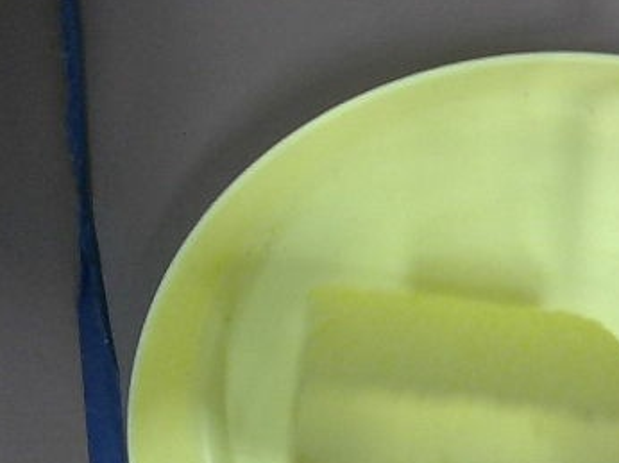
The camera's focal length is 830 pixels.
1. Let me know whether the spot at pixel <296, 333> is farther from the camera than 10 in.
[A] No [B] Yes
A
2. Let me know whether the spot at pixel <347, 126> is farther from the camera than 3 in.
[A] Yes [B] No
A
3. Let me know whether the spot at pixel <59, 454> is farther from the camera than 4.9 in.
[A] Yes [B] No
A
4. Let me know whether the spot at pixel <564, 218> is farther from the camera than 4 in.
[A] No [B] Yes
B
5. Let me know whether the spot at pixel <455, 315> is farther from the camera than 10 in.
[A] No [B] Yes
A
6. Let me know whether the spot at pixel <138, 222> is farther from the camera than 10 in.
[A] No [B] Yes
A
